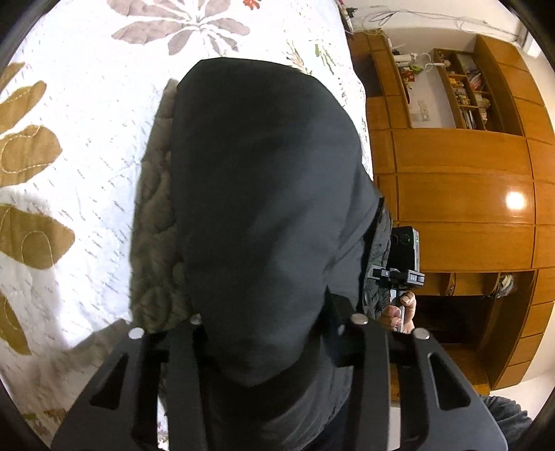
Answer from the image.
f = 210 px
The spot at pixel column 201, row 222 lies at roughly 8.3 centimetres from the camera.
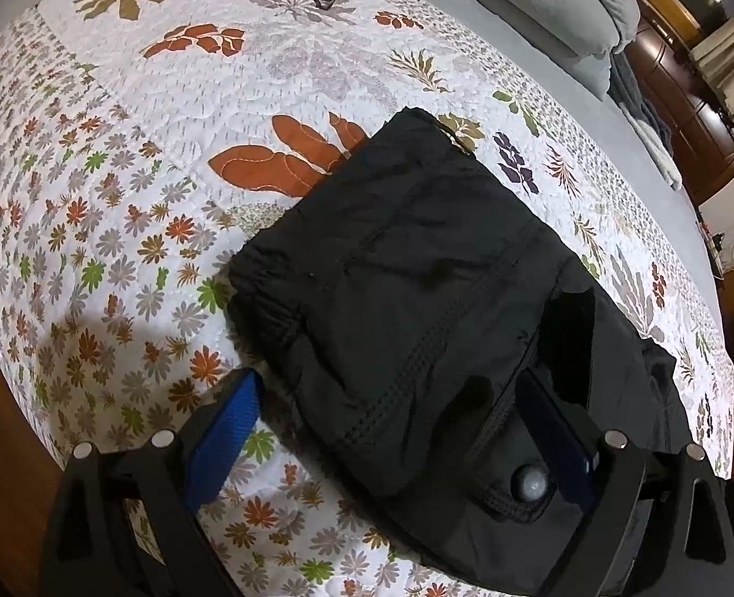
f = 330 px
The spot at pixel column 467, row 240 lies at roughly 14.2 centimetres from the camera.
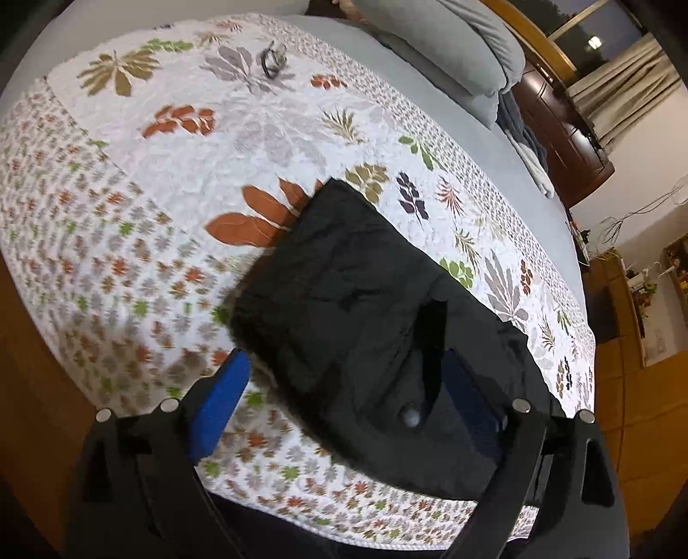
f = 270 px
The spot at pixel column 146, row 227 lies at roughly 15.7 centimetres from the camera.
